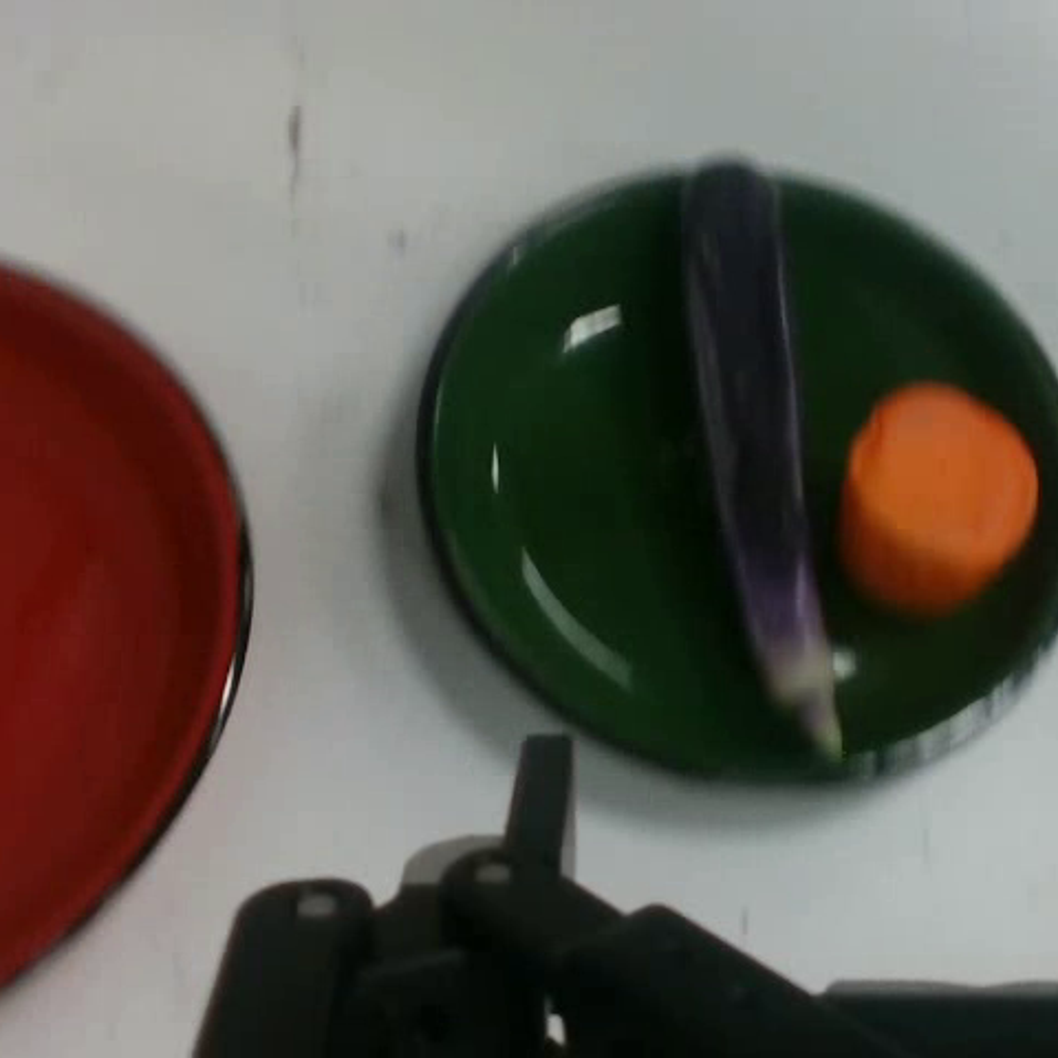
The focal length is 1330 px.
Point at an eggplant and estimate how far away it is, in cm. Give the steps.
Location: (730, 219)
Endpoints: (711, 468), (800, 457)
Size in the image = √((800 − 711)² + (468 − 457)²) = 90 px
True size ≈ 2.9 cm
Depth = focal length × true size ÷ size in the image = 1330 × 2.9 ÷ 90 = 42.9 cm
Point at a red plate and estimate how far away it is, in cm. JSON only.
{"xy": [93, 527], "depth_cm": 41.0}
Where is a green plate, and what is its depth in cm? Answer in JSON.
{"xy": [558, 457], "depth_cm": 44.8}
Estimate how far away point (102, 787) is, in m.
0.382
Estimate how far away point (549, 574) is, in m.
0.429
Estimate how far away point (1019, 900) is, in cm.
41.9
